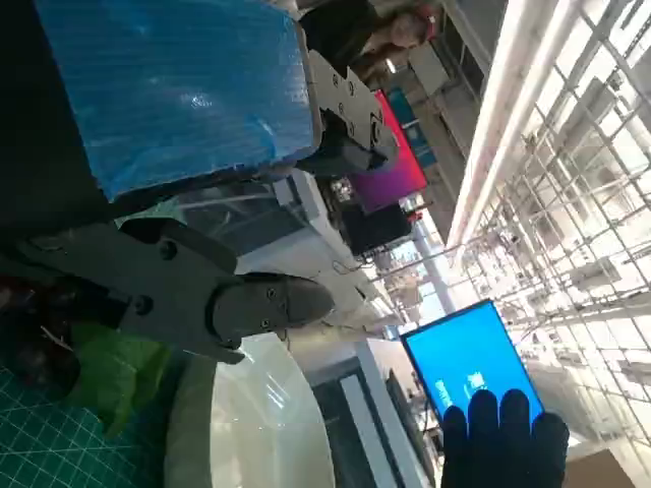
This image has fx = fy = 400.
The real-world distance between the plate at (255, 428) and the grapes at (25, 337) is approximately 28.4cm.
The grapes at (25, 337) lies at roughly 21.2cm from the camera.
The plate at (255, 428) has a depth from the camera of 43.7cm.
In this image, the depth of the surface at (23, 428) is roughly 19.8cm.
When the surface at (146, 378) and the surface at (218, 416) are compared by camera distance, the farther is the surface at (218, 416).
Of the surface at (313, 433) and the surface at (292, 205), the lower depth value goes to the surface at (313, 433).
